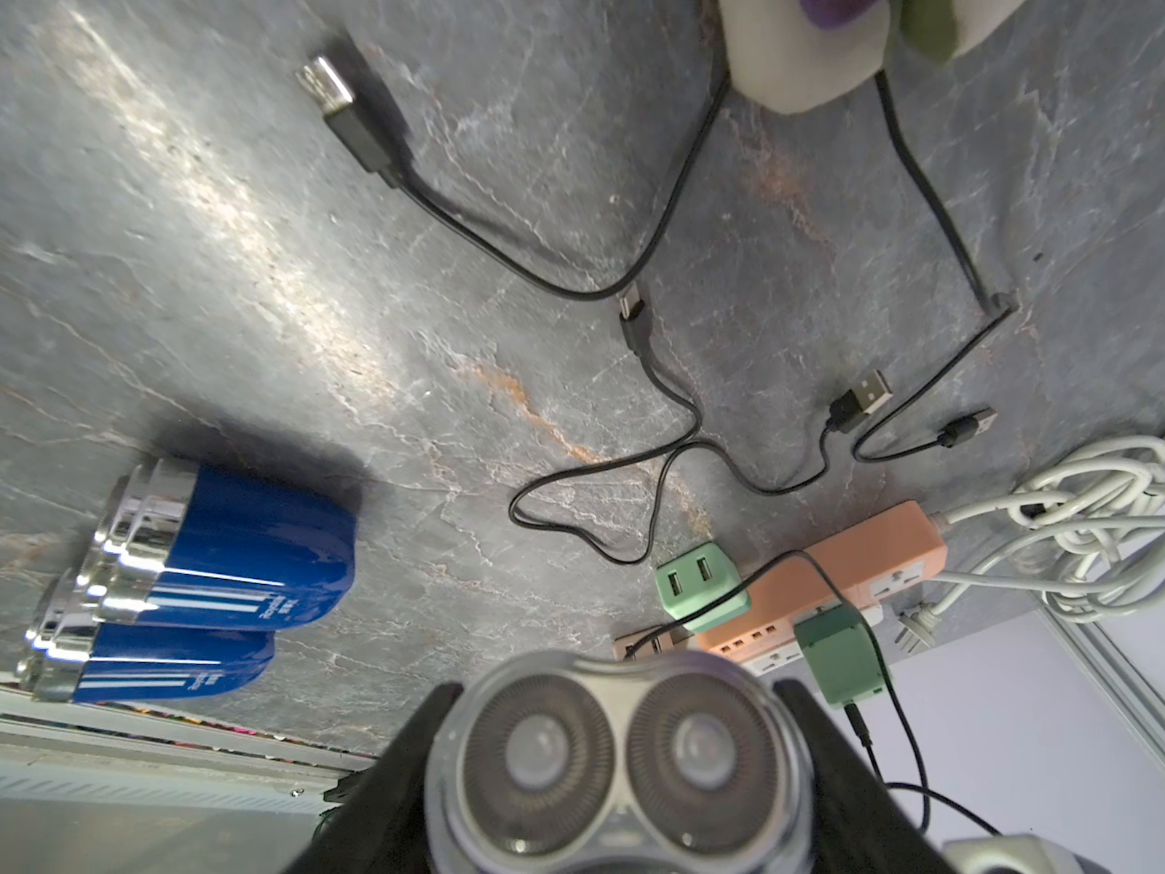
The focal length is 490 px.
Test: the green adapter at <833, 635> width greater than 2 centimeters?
yes
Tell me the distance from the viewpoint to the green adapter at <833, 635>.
about 301 millimeters
